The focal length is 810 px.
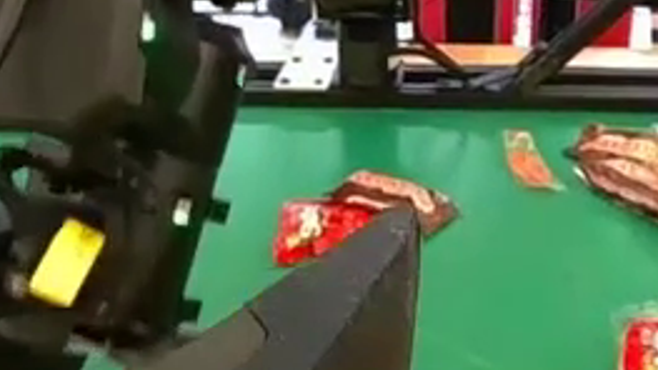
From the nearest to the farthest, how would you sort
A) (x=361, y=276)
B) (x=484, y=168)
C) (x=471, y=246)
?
(x=361, y=276) → (x=471, y=246) → (x=484, y=168)

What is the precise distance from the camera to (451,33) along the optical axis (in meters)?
1.09

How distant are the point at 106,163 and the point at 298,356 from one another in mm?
219

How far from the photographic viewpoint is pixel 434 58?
769mm

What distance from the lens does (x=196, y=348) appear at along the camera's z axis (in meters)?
0.07

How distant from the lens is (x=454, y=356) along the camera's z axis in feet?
1.50

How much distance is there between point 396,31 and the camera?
722mm

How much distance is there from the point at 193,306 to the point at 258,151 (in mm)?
355

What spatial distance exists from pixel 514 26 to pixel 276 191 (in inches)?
23.17

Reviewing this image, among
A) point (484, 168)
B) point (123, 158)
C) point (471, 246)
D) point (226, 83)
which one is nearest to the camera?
point (123, 158)

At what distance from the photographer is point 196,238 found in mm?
325

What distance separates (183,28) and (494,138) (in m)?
0.44

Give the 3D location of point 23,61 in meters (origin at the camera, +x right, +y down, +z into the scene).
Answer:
(-0.090, -0.038, 0.259)

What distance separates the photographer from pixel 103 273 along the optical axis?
0.29 meters

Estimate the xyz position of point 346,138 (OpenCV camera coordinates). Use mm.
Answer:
(17, -40, 690)

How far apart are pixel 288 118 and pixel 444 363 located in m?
0.33

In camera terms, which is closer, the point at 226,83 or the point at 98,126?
the point at 98,126

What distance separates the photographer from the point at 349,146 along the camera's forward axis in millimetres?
676

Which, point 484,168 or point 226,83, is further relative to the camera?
point 484,168

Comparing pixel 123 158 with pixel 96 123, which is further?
pixel 123 158

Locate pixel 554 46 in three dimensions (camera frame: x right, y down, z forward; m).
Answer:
(0.202, -0.124, 0.699)

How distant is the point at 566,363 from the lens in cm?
44.3

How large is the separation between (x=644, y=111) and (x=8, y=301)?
576 millimetres
